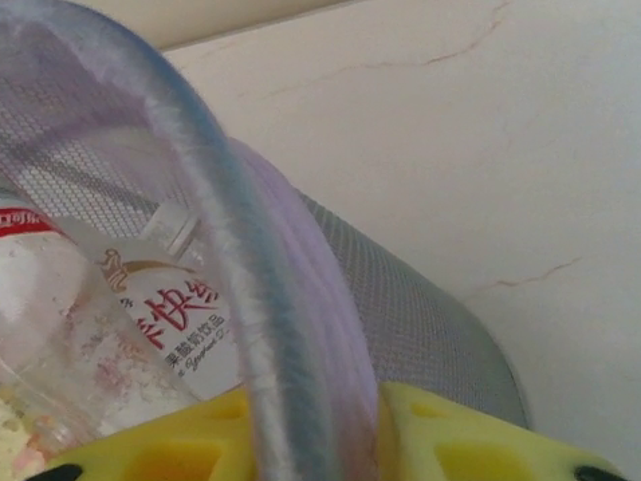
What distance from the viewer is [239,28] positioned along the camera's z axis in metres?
0.51

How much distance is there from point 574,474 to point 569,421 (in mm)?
259

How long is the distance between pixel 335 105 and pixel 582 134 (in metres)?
0.18

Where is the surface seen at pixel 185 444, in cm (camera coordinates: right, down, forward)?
(-1.8, 2.8, 7.2)

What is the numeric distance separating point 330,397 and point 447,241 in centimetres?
28.7

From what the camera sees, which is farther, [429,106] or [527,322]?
[429,106]

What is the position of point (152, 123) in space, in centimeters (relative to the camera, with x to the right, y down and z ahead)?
(-2.5, -1.8, 7.9)

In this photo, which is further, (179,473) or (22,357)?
(22,357)

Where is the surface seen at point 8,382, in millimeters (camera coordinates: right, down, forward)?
(-73, 33, 123)

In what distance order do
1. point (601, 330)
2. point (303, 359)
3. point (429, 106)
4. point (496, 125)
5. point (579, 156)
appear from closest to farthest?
point (303, 359) → point (601, 330) → point (579, 156) → point (496, 125) → point (429, 106)

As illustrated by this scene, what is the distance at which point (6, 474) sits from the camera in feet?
0.38

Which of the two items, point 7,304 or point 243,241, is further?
point 7,304

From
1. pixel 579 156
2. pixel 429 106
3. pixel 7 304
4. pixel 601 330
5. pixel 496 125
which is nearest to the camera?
pixel 7 304

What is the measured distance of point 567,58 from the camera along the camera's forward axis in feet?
1.09

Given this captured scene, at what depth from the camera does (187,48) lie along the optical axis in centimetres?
52.6

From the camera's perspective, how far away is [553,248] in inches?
12.28

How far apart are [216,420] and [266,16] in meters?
0.48

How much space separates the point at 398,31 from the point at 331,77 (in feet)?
0.21

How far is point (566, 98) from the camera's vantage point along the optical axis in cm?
32.7

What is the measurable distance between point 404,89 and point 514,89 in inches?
3.14

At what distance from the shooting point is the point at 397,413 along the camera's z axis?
7.9 cm

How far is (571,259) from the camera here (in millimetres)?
306

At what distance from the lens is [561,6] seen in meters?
0.34
